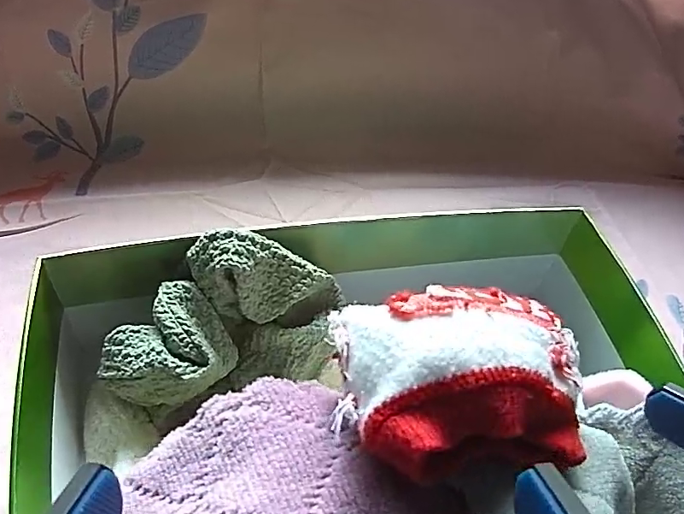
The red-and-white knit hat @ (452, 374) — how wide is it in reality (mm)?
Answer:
The red-and-white knit hat @ (452, 374): about 46 mm.
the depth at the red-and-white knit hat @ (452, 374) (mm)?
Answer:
Around 120 mm.
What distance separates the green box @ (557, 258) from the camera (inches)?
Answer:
Somewhere near 10.9 in.
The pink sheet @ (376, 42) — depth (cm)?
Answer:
35.2 cm.
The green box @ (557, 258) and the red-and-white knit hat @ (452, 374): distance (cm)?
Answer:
Somewhere around 19.5 cm.
